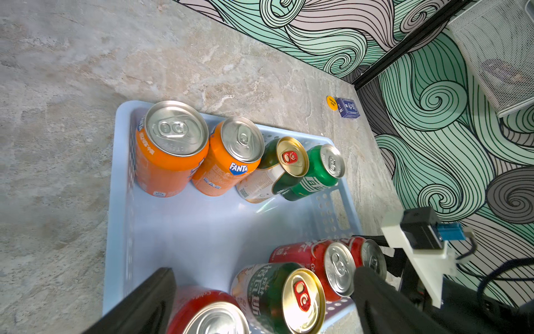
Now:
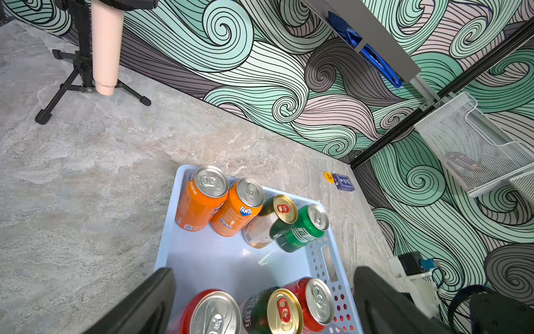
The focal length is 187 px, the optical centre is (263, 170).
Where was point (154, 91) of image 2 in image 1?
out of view
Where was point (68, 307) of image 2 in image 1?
out of view
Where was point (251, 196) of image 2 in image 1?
[245, 145]
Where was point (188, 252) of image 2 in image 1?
[166, 224]
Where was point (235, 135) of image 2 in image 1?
[211, 49]
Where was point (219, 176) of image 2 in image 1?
[189, 117]
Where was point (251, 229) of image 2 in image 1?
[247, 183]
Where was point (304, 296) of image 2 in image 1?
[323, 266]
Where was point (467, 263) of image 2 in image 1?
[469, 187]
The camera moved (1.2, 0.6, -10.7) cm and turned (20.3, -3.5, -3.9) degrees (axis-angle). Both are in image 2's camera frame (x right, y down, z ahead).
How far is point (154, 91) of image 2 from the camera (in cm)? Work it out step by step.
Match in image 1: out of view, so can't triangulate
Estimated depth ~ 48.9 cm
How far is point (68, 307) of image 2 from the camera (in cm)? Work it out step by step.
Match in image 1: out of view, so can't triangulate
Estimated depth ~ 21.9 cm
